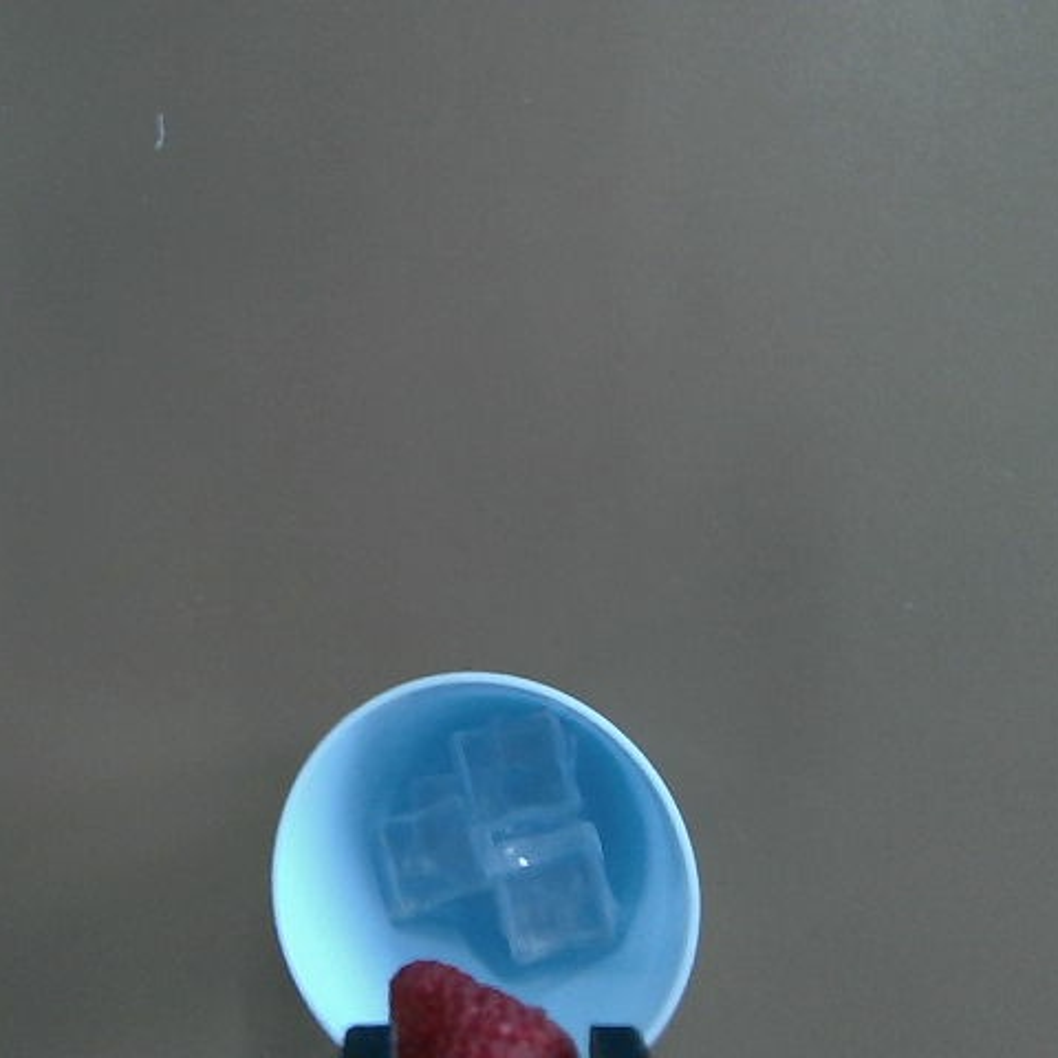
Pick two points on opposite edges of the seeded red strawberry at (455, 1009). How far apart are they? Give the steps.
Physical size ≈ 2.4 cm
Edges: (391, 1009), (541, 1009)
Size in the image = 541 − 391 = 150 px
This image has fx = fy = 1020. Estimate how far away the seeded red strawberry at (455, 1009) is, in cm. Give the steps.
Depth = focal length × physical size ÷ size in the image = 1020 × 2.4 ÷ 150 = 16.3 cm
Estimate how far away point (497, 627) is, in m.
0.270
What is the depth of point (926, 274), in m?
0.260
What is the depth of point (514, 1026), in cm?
15.3
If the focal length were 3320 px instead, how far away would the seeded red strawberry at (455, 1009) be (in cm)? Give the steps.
Depth = focal length × physical size ÷ size in the image = 3320 × 2.4 ÷ 150 = 53.1 cm
